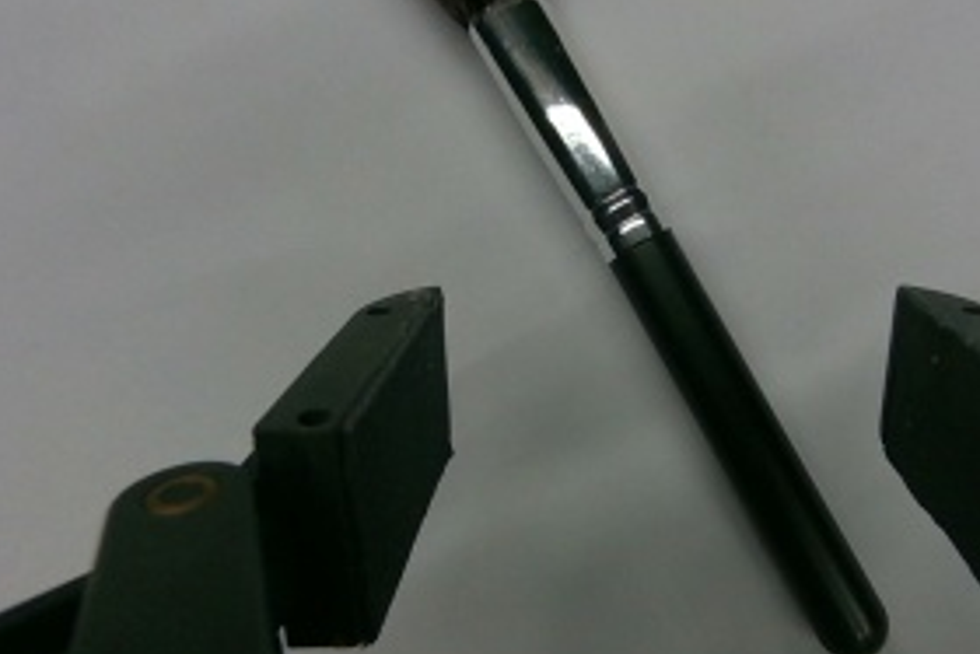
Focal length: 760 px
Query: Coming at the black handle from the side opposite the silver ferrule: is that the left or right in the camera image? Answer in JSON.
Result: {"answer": "right"}
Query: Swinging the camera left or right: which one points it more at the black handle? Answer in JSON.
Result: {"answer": "right"}
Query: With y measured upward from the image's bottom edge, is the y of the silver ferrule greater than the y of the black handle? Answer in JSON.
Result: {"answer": "yes"}
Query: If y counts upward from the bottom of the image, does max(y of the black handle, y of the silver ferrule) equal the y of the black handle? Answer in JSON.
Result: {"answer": "no"}
